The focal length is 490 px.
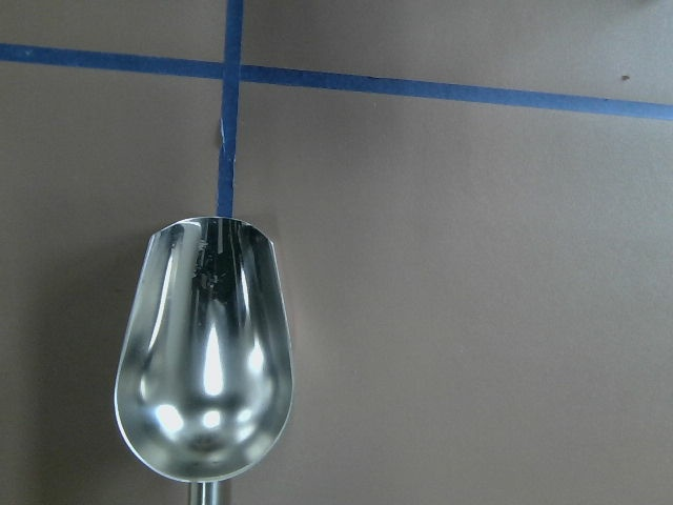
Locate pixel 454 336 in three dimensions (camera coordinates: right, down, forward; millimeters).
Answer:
(78, 57, 325)

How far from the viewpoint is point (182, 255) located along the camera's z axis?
288 mm

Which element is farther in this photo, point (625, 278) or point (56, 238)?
point (625, 278)

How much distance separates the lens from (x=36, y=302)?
0.968 feet

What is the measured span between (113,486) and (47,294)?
128 mm

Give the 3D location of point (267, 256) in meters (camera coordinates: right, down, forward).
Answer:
(-0.043, 0.003, 0.300)

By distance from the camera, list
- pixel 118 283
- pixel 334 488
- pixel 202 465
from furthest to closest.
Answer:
pixel 334 488 → pixel 118 283 → pixel 202 465

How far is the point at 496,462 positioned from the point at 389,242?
170 millimetres

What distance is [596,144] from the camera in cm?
32.7

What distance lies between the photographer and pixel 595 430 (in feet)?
1.12

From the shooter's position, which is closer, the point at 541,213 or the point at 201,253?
the point at 201,253

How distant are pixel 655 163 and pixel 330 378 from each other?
265mm

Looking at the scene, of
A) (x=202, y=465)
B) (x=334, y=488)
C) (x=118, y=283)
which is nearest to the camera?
(x=202, y=465)

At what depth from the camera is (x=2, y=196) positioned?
289 mm

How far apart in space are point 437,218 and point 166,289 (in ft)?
0.57

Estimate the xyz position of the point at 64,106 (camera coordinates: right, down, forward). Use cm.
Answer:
(-16.3, -8.6, 29.0)

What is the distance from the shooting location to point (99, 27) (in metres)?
0.29

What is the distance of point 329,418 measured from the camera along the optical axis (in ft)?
1.05

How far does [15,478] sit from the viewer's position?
0.30 metres

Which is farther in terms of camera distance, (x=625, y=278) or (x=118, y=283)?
(x=625, y=278)

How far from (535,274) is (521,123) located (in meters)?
0.10

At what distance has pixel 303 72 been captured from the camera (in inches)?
11.96

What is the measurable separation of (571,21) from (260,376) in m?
0.30
